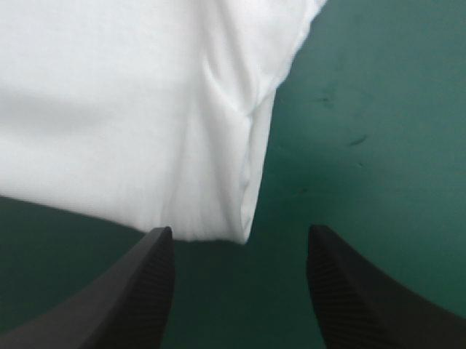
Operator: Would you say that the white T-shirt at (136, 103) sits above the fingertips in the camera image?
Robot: yes
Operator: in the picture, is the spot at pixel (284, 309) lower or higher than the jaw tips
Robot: lower
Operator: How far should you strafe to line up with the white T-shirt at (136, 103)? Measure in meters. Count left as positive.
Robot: 0.042
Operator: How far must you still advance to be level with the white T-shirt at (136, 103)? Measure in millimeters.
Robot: 46
